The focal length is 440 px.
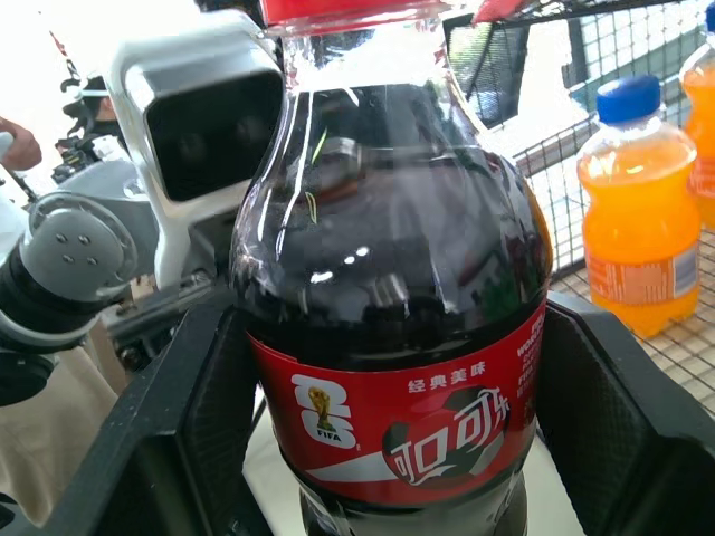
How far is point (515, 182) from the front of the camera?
0.072m

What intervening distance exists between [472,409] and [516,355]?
0.011m

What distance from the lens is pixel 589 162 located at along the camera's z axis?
0.262 metres

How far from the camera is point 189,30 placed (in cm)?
11.8

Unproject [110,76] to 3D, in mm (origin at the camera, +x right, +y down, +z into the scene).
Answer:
(-63, -49, 112)

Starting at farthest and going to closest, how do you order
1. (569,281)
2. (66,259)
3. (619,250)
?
(569,281), (619,250), (66,259)

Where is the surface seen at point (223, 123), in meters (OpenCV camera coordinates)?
(-0.035, -0.039, 0.120)

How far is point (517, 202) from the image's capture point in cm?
7.0

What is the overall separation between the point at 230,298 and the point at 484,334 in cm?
4.3

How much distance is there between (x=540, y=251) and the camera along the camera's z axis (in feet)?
0.230

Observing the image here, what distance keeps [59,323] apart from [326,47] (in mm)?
253

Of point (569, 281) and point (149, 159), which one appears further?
point (569, 281)

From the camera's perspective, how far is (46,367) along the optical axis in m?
0.276

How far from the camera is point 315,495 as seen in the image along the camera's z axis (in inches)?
3.26

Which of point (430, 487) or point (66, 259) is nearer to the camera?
point (430, 487)

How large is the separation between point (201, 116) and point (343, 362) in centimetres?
8.4

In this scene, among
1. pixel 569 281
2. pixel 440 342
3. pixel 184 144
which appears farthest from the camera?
pixel 569 281

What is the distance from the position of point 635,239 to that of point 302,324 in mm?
259

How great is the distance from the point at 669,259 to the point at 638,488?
0.831ft

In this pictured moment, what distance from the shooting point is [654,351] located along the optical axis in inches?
11.00

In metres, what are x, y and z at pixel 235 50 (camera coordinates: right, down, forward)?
(-0.033, -0.060, 0.122)

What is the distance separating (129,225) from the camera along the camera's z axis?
0.203m
